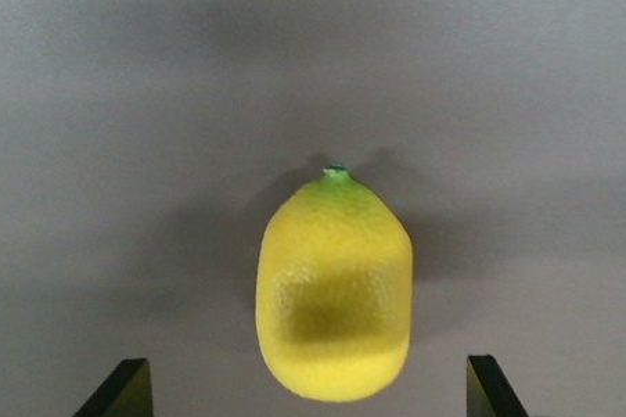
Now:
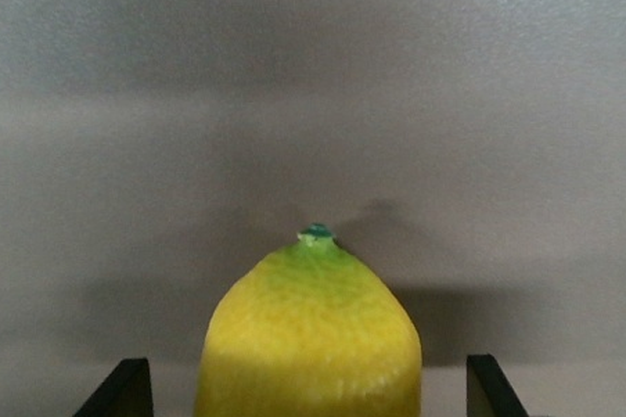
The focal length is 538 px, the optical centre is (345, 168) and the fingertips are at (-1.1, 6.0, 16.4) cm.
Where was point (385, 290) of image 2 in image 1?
[387, 210]
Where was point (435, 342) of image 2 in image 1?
[428, 255]
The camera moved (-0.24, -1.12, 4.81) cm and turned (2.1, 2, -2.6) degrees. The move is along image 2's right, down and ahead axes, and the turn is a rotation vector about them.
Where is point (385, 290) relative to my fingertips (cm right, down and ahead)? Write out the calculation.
Match in image 1: (387, 210)
Lens distortion: small
With the camera's turn undone = (387, 210) rotated by (-2.1, -2, 2.6) degrees = (366, 231)
Disparity in y = 231 - 290 = -59 px
Pixels from centre = 231 - 168 = 63 px
Depth = (focal length * move down - pixels from centre * move ahead) / disparity = (538 * (-1.12) - 63 * 4.81) / (-59) = (-602.56 - 303.03) / (-59) = -905.59 / (-59) = 15.3 cm
Right of the camera = (x - centre x) * depth / focal length = (385 - 345) * 15.3 / 538 = 1.1 cm
Down from the camera = (y - centre y) * depth / focal length = (290 - 168) * 15.3 / 538 = 3.5 cm
Offset = (right, down, depth) - fingertips = (1.1, 3.5, 15.3) - (-1.1, 6.0, 16.4) = (2.2, -2.5, -1.1) cm
Between the fingers? no
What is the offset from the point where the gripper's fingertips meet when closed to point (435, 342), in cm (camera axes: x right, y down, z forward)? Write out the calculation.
Match in image 1: (428, 255)
Lens distortion: small
With the camera's turn undone = (428, 255) rotated by (-2.1, -2, 2.6) degrees = (405, 278)
Disparity in y = 278 - 342 = -64 px
Pixels from centre = 278 - 168 = 110 px
Depth = (focal length * move down - pixels from centre * move ahead) / disparity = (538 * (-1.12) - 110 * 4.81) / (-64) = (-602.56 - 529.1) / (-64) = -1131.66 / (-64) = 17.7 cm
Right of the camera = (x - centre x) * depth / focal length = (435 - 345) * 17.7 / 538 = 3.0 cm
Down from the camera = (y - centre y) * depth / focal length = (342 - 168) * 17.7 / 538 = 5.7 cm
Offset = (right, down, depth) - fingertips = (3.0, 5.7, 17.7) - (-1.1, 6.0, 16.4) = (4.1, -0.3, 1.3) cm
Between the fingers? maybe
